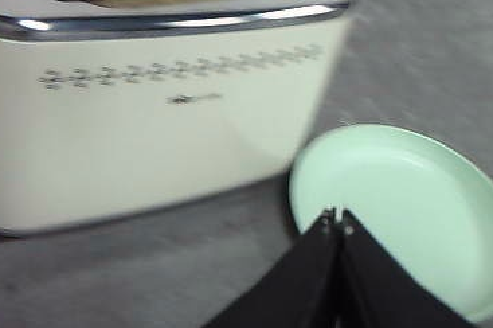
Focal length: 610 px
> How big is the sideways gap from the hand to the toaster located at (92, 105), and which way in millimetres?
137 mm left
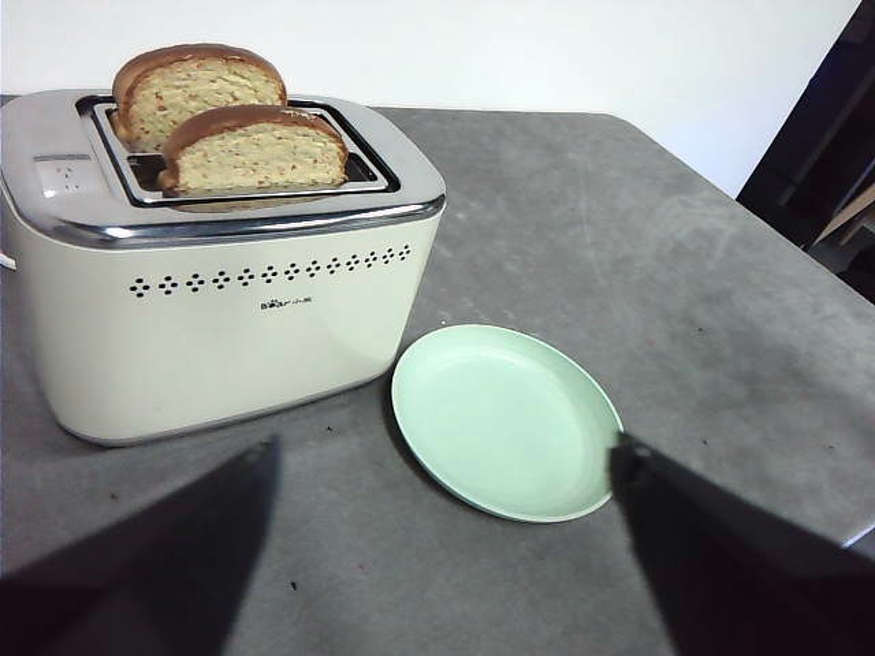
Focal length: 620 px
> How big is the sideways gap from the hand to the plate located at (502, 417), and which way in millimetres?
46 mm right
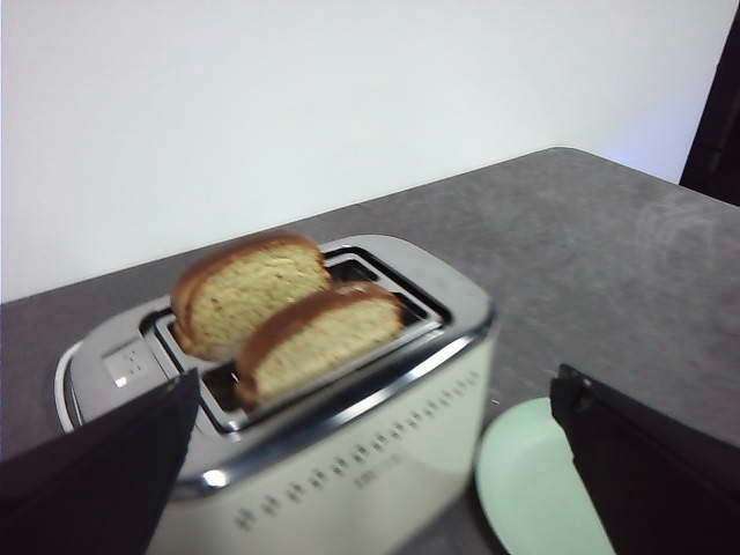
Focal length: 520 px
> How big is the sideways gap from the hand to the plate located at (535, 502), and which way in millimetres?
128 mm right
